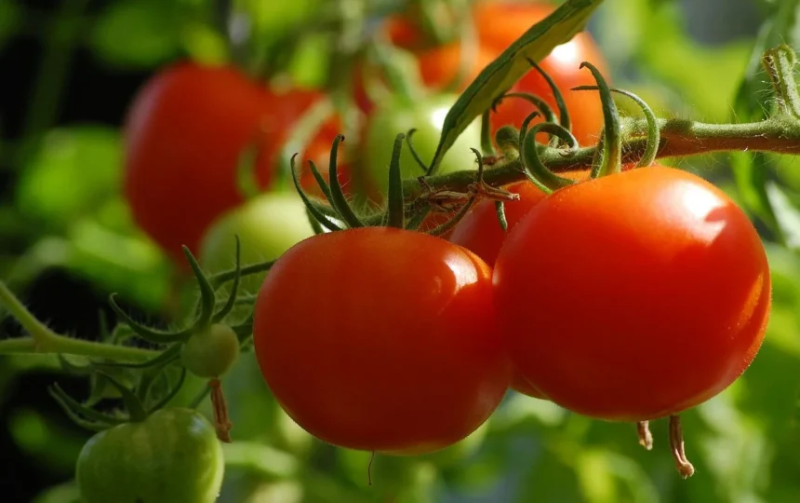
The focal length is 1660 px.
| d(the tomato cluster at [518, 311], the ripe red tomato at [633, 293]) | 2.8 centimetres |
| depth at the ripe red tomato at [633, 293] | 38.1 centimetres |
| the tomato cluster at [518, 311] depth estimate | 39.3 centimetres |
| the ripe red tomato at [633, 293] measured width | 6.4 centimetres |
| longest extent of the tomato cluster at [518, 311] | 12.3 centimetres |
